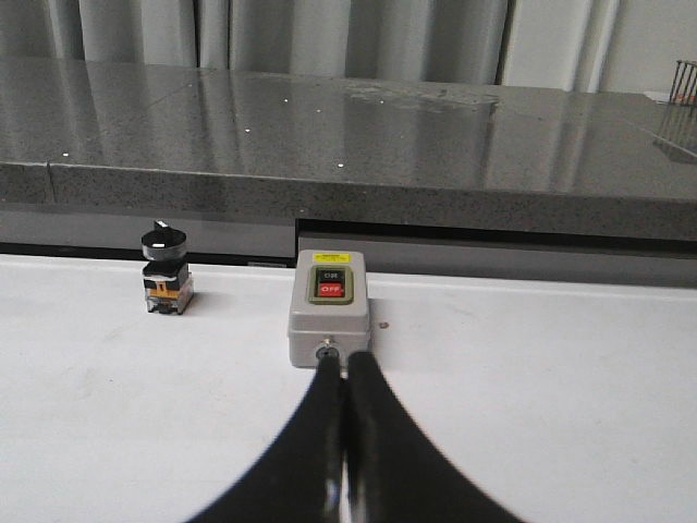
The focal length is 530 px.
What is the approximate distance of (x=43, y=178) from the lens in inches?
19.12

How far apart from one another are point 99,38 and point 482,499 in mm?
1176

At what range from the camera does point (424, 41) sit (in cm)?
103.8

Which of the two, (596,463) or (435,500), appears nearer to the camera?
(435,500)

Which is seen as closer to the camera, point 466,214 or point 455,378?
point 455,378

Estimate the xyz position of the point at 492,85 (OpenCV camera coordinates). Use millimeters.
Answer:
(285, -315, 1041)

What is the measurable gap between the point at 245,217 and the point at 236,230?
1.8 centimetres

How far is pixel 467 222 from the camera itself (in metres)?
0.500

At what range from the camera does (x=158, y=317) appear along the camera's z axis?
0.447 m

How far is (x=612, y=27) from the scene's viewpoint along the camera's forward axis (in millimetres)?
990

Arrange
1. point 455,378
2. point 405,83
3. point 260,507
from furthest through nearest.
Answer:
point 405,83 > point 455,378 > point 260,507

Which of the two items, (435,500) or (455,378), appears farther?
(455,378)

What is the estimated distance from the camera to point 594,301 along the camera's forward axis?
1.664 ft

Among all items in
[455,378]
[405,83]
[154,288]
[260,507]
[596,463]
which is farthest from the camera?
[405,83]

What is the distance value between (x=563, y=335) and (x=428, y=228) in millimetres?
155

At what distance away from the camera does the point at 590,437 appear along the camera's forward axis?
0.350 metres

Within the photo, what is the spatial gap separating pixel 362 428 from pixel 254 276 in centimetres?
44.3

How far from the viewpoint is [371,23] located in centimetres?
107.0

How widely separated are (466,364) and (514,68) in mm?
796

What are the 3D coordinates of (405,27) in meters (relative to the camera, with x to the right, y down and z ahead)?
(0.121, -0.440, 1.073)

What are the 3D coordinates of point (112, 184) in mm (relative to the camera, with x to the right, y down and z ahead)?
(-210, -58, 488)

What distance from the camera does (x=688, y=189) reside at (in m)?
0.517

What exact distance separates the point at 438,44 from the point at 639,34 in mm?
368
